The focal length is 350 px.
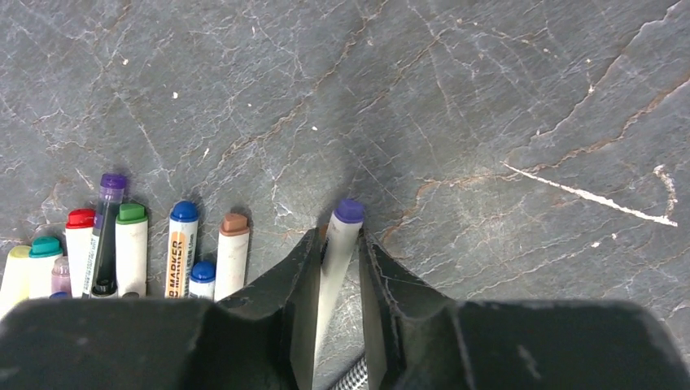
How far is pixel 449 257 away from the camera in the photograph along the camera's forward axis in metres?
0.149

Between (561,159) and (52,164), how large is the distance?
22.7 cm

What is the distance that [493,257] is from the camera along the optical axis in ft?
0.480

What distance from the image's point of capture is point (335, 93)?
0.460 ft

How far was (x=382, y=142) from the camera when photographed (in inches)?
5.58

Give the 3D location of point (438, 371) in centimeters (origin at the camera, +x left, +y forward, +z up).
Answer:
(-1.0, 3.6, -1.8)

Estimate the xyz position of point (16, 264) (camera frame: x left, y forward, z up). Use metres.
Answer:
(0.163, 0.175, -0.034)

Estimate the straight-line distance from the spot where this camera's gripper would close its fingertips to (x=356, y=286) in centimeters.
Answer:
2.7

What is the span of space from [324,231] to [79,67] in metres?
0.131

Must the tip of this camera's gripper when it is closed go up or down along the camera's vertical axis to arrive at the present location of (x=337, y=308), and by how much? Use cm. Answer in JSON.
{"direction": "down", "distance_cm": 3.6}

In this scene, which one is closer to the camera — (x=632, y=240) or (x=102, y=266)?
(x=632, y=240)

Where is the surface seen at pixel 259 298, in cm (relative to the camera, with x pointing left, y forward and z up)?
(1.8, 7.7, -2.2)

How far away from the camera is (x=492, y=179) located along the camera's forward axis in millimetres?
139

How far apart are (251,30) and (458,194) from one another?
0.106 m

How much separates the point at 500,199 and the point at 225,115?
11.9 centimetres

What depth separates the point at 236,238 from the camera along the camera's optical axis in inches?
5.99

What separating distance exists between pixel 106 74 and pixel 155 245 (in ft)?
0.266

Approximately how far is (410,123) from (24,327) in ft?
0.415

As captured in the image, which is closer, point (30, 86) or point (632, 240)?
point (632, 240)

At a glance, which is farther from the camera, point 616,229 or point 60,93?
point 60,93

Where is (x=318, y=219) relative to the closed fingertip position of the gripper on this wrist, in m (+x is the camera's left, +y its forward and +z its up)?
(0.009, 0.005, 0.006)

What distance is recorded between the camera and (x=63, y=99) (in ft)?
0.525

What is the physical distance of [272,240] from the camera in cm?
16.0

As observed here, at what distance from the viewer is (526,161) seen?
0.443ft

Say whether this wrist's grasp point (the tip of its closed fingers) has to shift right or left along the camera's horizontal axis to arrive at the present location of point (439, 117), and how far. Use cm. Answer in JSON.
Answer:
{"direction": "right", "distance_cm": 3.9}
